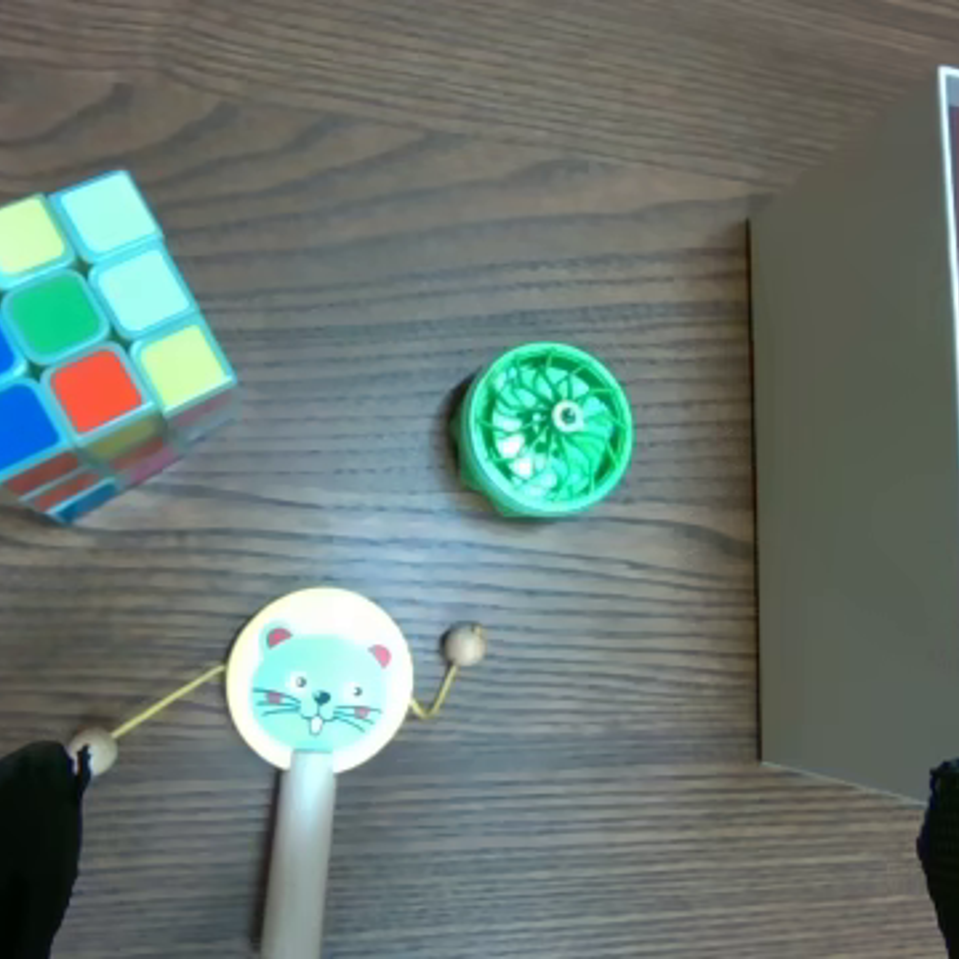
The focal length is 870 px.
### Looking at the picture, what's the actual width of the green wheel? Give it in centimeters.
5.3

### Please compute the straight-line distance between the colour cube at (59, 342) and the cat-faced rattle drum at (320, 691). Give it in centimeters.
11.0

### From the camera, how far is the colour cube? Give it in centimeters.
18.6

### So how far away from us is the green wheel in this picture? Give it in centimeters.
25.2

